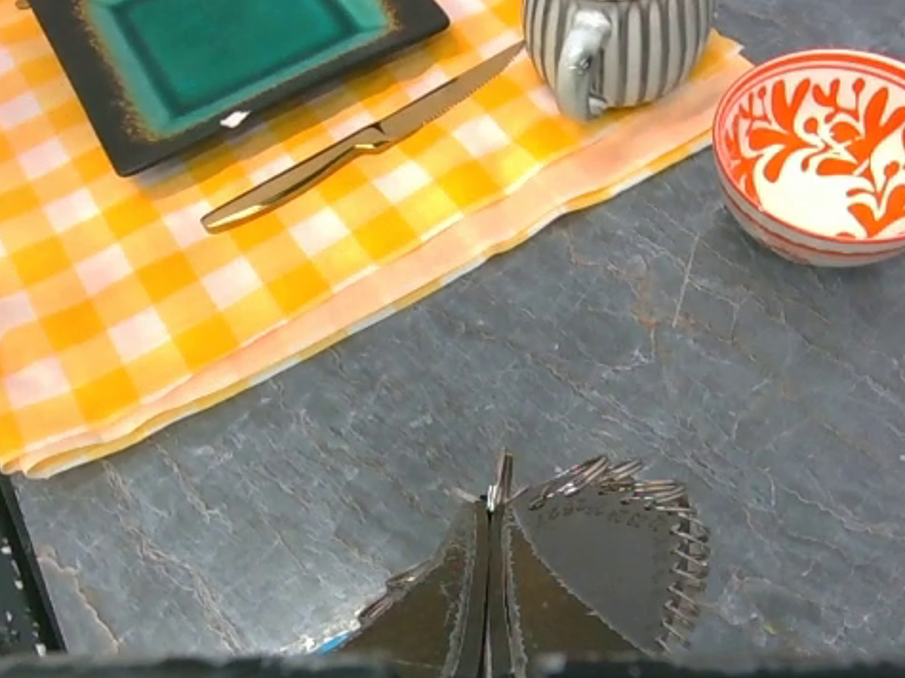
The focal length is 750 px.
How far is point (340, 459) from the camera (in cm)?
33.9
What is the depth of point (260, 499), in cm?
33.3
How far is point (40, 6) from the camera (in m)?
0.460
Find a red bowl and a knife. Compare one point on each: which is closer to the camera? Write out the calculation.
Red bowl: pixel (844, 151), depth ≈ 36.8 cm
Knife: pixel (376, 138), depth ≈ 41.6 cm
Comparison: 36.8 < 41.6
Answer: red bowl
